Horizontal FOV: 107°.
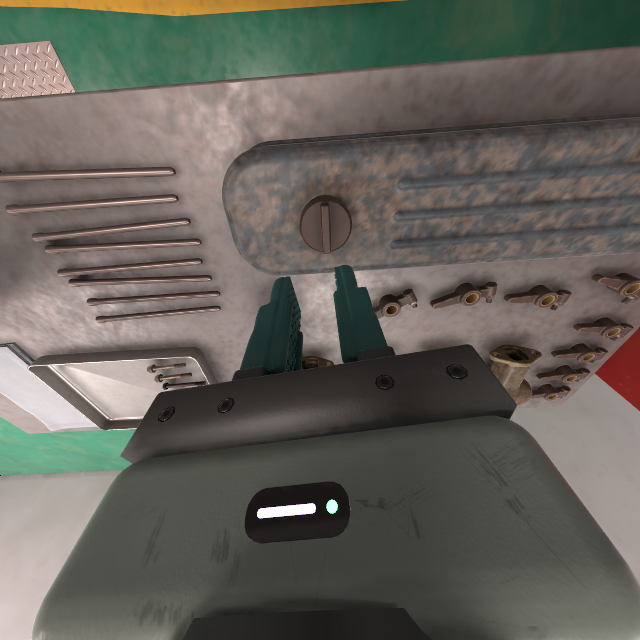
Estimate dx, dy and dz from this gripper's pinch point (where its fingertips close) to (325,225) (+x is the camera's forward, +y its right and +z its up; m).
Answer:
(0.050, 0.007, 0.062)

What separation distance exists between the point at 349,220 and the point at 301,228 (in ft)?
0.142

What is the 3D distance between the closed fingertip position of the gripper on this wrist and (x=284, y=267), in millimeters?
119

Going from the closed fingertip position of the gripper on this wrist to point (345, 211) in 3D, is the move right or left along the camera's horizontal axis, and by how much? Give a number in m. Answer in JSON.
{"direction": "right", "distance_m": 0.024}

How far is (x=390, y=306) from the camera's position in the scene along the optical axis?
1.230 ft

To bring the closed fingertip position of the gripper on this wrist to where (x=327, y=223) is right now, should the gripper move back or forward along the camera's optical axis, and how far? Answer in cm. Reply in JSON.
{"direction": "forward", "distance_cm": 4.9}

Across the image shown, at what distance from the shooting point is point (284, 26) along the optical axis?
70.5cm

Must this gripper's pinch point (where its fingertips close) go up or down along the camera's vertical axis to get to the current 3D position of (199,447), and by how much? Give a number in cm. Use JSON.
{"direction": "down", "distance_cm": 5.0}

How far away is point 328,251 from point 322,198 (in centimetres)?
4.4

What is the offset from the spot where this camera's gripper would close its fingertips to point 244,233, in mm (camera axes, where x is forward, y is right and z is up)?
(83, -73, 67)

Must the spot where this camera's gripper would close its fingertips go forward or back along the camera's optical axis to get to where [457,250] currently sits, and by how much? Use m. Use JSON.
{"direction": "forward", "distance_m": 0.098}

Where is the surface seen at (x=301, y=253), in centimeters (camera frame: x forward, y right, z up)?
(24.9, -1.9, 7.0)

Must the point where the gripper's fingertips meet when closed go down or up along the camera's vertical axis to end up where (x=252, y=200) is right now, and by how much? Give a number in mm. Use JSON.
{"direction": "up", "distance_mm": 91}

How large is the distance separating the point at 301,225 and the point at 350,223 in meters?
0.044

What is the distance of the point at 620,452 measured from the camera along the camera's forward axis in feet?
3.716

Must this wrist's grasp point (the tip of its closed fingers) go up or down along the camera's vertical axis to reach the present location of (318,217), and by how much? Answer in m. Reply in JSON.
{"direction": "up", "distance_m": 0.071}

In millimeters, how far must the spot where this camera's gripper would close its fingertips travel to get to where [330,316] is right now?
239

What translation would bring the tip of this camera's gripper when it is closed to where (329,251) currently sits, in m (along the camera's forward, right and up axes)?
(0.064, 0.011, 0.044)

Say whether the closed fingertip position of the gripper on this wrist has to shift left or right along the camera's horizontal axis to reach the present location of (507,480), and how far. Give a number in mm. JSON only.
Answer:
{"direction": "right", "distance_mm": 34}

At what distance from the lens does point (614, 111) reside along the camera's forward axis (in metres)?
0.240
